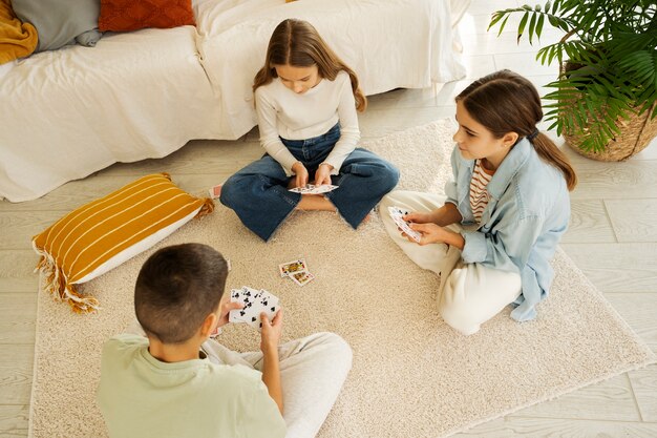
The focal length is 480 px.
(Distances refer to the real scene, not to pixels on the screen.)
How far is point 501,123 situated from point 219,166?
1677 millimetres

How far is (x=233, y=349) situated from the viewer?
193 cm

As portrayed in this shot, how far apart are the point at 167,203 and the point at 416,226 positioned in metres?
1.19

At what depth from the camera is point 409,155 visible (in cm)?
262

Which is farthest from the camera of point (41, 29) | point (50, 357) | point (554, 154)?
point (41, 29)

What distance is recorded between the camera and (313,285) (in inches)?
83.4

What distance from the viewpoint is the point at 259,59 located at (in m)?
2.47

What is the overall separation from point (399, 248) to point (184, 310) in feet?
4.20

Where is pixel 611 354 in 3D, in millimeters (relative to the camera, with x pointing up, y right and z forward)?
(-503, 1050, 1777)

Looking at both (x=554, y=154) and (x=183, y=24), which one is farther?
(x=183, y=24)

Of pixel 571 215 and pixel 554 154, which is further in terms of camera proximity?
pixel 571 215

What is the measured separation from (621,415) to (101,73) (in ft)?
8.81

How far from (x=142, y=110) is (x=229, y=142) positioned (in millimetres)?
526

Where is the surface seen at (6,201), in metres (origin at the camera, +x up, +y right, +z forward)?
(0.10, -1.80, 2.68)

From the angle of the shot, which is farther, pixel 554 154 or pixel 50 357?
pixel 50 357

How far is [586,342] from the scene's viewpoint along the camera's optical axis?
1817 mm

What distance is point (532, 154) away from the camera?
162 centimetres

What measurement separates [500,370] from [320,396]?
707 mm

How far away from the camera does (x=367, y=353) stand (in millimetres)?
1876

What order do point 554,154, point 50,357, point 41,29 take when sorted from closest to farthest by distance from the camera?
1. point 554,154
2. point 50,357
3. point 41,29

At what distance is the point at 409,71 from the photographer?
2.76 metres

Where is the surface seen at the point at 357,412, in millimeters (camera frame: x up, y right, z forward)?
(-695, 104, 1724)

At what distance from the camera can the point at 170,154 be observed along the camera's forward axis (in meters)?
2.84
